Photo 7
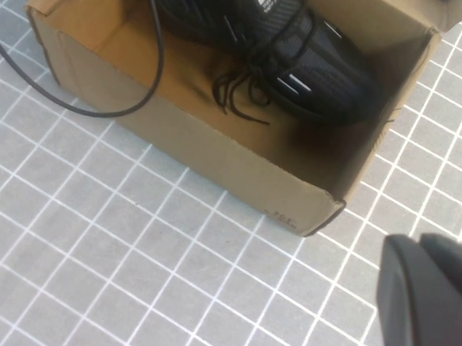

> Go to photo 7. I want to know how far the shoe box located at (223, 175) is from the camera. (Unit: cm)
47.7 cm.
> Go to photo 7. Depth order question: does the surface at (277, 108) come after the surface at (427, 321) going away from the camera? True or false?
True.
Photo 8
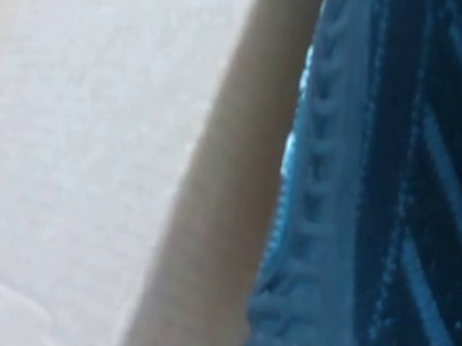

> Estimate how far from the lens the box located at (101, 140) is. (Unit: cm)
20.4 cm.
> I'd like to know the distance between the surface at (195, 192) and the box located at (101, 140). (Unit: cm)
3.5 cm.
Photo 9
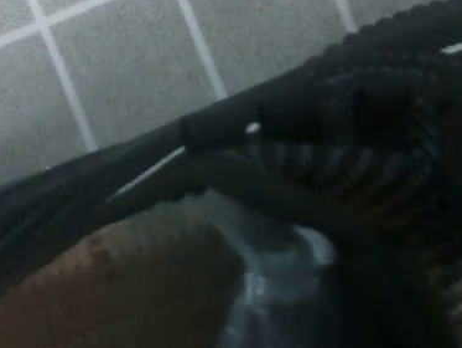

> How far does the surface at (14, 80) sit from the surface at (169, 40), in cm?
4.5 cm.
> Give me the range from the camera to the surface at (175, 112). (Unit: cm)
20.8 cm.
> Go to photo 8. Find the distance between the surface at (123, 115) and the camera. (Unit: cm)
20.1 cm.
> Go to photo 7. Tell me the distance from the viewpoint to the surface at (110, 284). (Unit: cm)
46.5 cm.
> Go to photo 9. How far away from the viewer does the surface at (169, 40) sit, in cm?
20.7 cm.
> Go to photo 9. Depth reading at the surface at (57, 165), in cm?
20.8 cm.
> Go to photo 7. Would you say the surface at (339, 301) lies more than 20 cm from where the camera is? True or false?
True.
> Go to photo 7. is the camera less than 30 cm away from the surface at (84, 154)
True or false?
False.
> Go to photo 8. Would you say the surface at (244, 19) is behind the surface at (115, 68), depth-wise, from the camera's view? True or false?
False.
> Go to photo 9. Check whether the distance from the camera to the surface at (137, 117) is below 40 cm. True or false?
True.
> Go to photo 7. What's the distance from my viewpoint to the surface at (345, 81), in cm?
48.7 cm.
